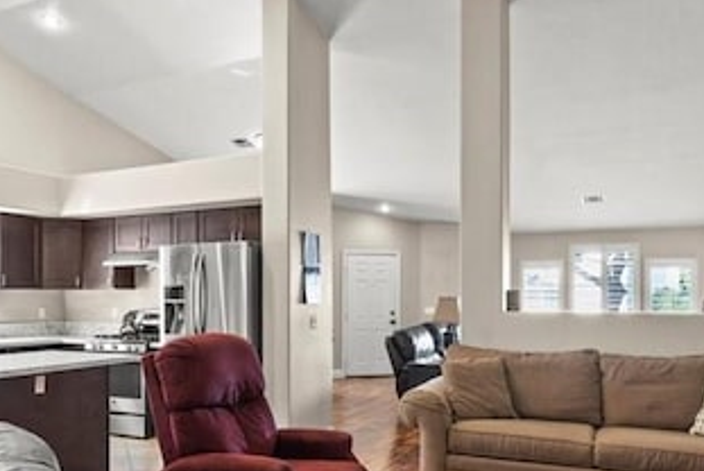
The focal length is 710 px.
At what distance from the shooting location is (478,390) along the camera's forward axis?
14.6 ft

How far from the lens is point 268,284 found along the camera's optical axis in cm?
527

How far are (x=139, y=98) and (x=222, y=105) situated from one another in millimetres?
881

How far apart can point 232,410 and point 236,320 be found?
6.99ft

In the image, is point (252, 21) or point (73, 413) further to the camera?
point (252, 21)

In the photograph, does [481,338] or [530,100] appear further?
[530,100]

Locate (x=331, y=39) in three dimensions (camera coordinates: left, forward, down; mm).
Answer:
(192, 6054, -1614)

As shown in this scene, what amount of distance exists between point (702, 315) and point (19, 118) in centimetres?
616

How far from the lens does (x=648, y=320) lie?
4.82 meters

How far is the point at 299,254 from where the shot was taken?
527 cm

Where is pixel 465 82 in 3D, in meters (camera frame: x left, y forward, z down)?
(-0.78, 5.21, -1.06)

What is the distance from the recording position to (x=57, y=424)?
4244 mm

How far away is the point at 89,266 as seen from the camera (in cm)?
720

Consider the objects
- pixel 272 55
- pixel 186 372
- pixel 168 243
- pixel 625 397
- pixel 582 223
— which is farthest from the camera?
pixel 582 223

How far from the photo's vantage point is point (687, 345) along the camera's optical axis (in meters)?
4.73

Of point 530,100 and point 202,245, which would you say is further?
point 530,100

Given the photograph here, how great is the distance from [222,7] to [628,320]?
3765 mm

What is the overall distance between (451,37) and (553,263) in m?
6.87

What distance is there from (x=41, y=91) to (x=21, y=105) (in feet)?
1.02

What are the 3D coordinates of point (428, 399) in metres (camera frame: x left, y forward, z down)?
(-0.46, 4.34, 1.01)

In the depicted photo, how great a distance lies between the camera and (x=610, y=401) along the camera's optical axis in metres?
4.38

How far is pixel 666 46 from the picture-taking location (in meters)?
5.94

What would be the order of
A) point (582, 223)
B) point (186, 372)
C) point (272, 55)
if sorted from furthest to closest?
point (582, 223) → point (272, 55) → point (186, 372)
